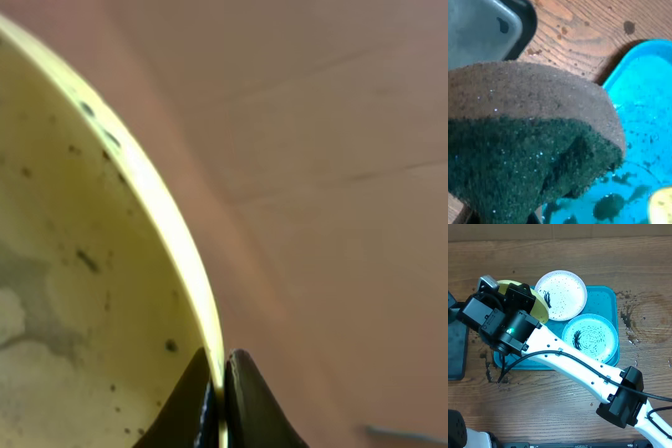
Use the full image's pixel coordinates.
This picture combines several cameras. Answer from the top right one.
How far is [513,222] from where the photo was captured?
0.227ft

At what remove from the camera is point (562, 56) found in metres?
0.330

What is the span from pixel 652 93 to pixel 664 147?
0.206ft

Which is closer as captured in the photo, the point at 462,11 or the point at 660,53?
the point at 462,11

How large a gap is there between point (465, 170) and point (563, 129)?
0.077 ft

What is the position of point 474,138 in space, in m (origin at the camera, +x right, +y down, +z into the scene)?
(-0.019, 0.006, 0.064)

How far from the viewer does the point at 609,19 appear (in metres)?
0.341

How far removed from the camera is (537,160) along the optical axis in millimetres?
68

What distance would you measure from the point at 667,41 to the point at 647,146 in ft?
0.375

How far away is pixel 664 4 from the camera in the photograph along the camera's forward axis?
1.176ft

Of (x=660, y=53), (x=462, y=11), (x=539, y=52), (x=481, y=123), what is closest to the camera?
(x=481, y=123)

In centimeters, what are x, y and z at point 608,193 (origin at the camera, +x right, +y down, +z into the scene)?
(5.0, 8.9, 35.5)

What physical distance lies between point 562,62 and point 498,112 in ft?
0.888

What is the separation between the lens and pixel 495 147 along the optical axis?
0.065 meters

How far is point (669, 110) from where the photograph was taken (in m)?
0.367

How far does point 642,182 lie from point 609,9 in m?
0.193

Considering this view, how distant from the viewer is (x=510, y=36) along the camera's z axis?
0.305 m

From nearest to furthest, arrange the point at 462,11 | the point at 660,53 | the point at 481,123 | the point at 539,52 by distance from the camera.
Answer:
the point at 481,123 < the point at 462,11 < the point at 539,52 < the point at 660,53

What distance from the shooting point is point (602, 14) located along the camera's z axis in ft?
1.110

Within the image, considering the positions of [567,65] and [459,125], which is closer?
[459,125]

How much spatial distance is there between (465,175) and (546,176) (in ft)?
0.061

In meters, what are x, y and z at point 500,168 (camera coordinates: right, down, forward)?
(-0.013, 0.012, 0.066)

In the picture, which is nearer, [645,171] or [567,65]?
[567,65]
